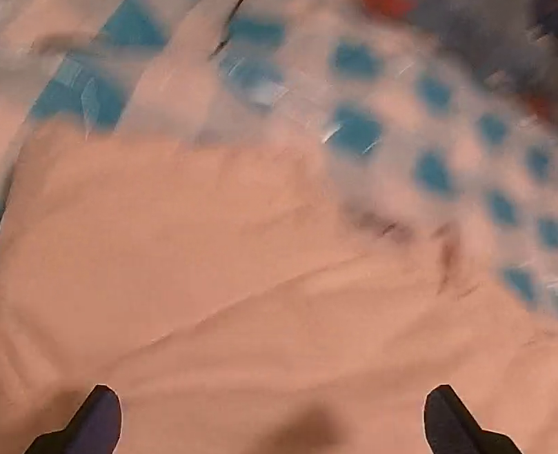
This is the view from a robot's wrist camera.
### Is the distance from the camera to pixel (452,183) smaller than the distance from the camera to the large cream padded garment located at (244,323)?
no

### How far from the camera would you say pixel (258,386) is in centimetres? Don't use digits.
eighteen centimetres

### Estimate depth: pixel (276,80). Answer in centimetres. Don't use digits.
thirty-seven centimetres

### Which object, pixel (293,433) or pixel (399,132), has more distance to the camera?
pixel (399,132)

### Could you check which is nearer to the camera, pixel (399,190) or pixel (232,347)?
pixel (232,347)

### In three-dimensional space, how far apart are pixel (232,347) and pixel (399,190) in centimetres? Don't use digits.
twenty-five centimetres

